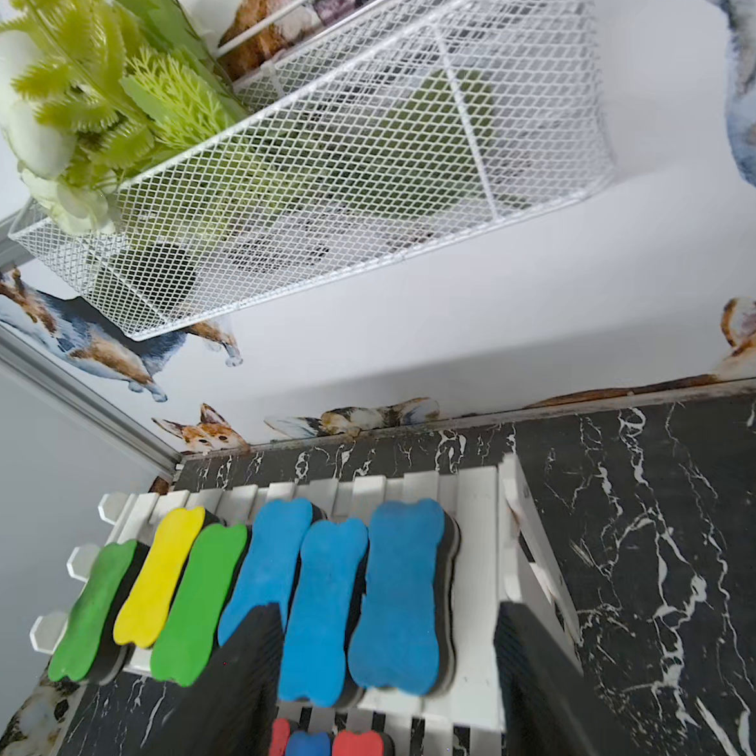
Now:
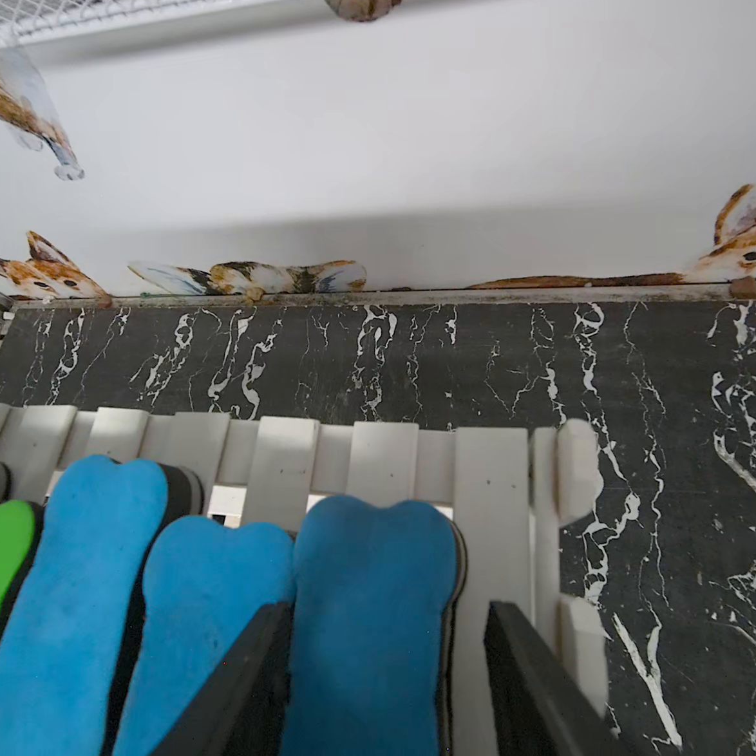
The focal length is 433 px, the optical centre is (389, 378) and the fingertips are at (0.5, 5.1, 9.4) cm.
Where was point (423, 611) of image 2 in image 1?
[427, 546]
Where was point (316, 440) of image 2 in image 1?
[384, 487]
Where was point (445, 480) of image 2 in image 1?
[452, 498]
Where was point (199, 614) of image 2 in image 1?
[324, 562]
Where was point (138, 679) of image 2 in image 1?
[297, 594]
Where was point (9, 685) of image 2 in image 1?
[241, 604]
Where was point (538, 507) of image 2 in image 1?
[499, 507]
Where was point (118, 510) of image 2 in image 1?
[288, 522]
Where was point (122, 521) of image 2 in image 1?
[290, 527]
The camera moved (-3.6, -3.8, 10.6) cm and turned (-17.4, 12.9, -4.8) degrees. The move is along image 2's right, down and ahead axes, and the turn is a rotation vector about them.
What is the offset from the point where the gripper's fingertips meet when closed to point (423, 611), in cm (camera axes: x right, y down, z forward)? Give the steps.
Match in image 1: (427, 546)
Lens distortion: small
With the camera's turn undone = (427, 546) rotated by (17.4, -12.9, 4.8) degrees = (321, 406)
Parallax in y = 406 - 611 = -205 px
Pixels from centre = 406 - 378 = 28 px
Depth = (focal length × move down - pixels from centre × move ahead) / parallax = (433 × (-3.8) - 28 × 10.6) / (-205) = (-1645.4 - 296.8) / (-205) = -1942.2 / (-205) = 9.5 cm
Right of the camera ≈ 0.7 cm
Down from the camera ≈ 4.8 cm
Offset = (right, down, depth) - fingertips = (0.7, 4.8, 9.5) - (0.5, 5.1, 9.4) = (0.2, -0.3, 0.1) cm
Between the fingers? yes
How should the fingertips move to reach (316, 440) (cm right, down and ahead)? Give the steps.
Match in image 1: (384, 487)
Lens distortion: small, but non-square pixels can throw off triangulation
Estimated depth ≈ 13.4 cm
Right of the camera = (x - centre x) × depth / focal length = (316 - 389) × 13.4 / 433 = -2.3 cm
Down from the camera = (y - centre y) × depth / focal length = (440 - 378) × 13.4 / 433 = 1.9 cm
Offset = (right, down, depth) - fingertips = (-2.3, 1.9, 13.4) - (0.5, 5.1, 9.4) = (-2.8, -3.2, 4.0) cm
Between the fingers? no
